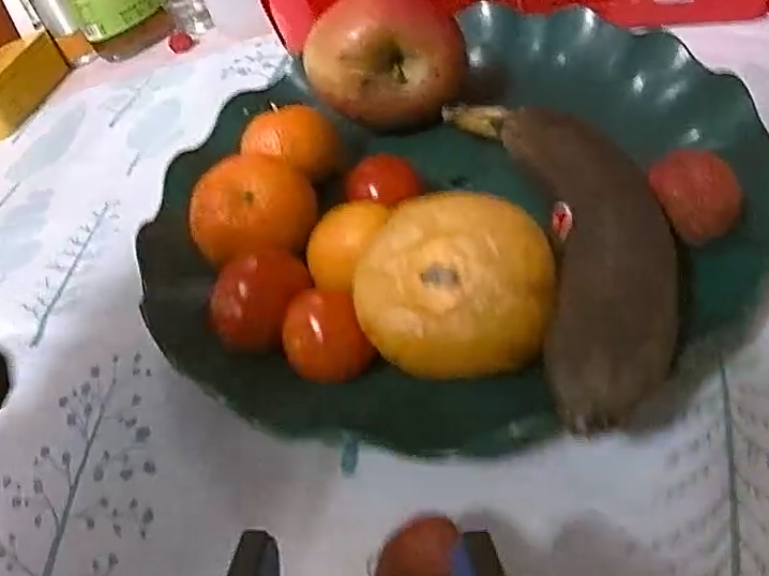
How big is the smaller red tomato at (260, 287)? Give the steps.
Real size ≈ 3.5 cm
Opposite edges: (227, 347), (281, 251)
Size in the image = √((281 - 227)² + (347 - 251)²) = 110 px
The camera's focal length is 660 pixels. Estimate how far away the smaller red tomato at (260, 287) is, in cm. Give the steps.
Distance from the camera = focal length × real size / size in the image = 660 × 3.5 / 110 = 21.0 cm
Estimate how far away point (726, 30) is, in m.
0.277
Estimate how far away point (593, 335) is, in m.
0.141
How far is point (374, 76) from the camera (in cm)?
24.1
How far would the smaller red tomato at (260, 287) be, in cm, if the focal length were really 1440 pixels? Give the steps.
Distance from the camera = focal length × real size / size in the image = 1440 × 3.5 / 110 = 45.8 cm
